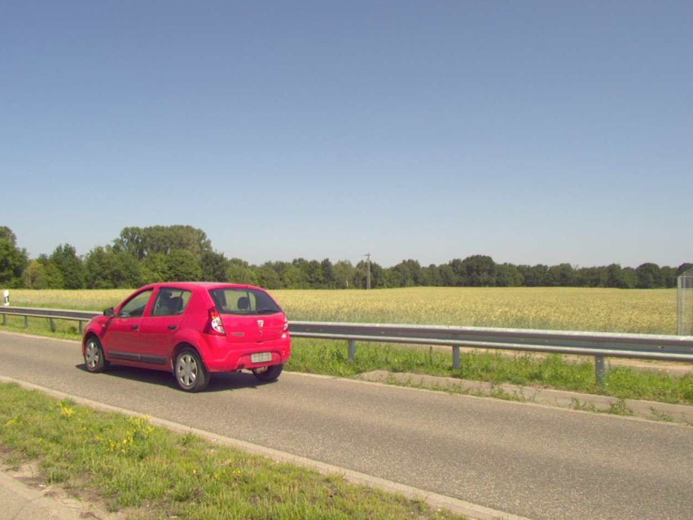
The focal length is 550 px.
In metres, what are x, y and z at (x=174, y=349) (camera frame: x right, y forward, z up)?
(-2.40, 7.45, -1.21)

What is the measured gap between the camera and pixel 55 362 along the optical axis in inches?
458

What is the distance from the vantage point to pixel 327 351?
762cm

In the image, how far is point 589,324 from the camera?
15.9 meters

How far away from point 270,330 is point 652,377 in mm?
6596

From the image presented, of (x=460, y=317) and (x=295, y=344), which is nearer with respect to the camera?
(x=295, y=344)

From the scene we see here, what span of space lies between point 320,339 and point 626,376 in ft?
17.6

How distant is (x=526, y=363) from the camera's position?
10618 millimetres

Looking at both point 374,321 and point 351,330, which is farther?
point 374,321

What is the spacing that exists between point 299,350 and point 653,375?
20.5ft

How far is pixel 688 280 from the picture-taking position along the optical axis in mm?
14107

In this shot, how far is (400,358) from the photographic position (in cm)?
1124

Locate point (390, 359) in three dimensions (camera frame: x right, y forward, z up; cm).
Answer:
(90, 1142, -201)

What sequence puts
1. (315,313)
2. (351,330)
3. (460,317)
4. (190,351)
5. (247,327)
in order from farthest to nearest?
(460,317)
(351,330)
(315,313)
(190,351)
(247,327)

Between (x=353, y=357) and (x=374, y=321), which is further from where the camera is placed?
(x=374, y=321)

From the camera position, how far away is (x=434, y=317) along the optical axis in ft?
64.2

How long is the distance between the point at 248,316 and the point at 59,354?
885 cm

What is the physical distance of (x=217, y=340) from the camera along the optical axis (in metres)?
6.91

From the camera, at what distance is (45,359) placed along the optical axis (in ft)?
39.6

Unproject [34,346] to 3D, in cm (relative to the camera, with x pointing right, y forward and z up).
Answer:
(-913, 1534, -247)

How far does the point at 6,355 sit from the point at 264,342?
9543mm

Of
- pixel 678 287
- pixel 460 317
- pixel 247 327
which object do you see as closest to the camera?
pixel 247 327

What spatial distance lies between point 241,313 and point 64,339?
44.1 feet
